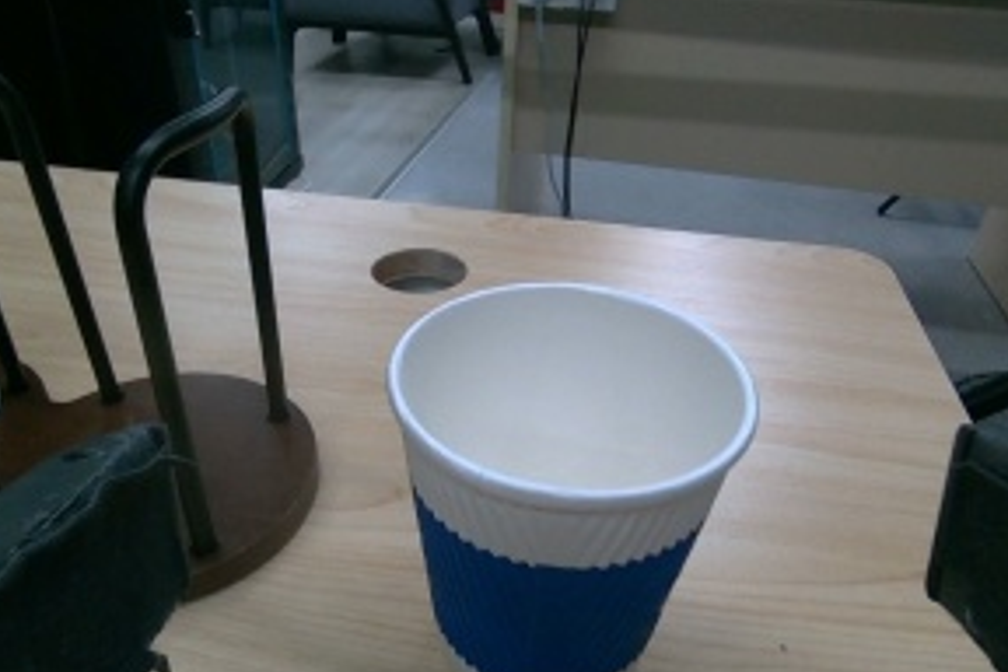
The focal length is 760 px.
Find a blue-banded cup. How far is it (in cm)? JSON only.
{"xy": [568, 495], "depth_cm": 13.5}
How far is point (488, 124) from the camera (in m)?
2.712
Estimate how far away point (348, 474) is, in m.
0.271
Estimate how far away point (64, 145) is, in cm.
130.6
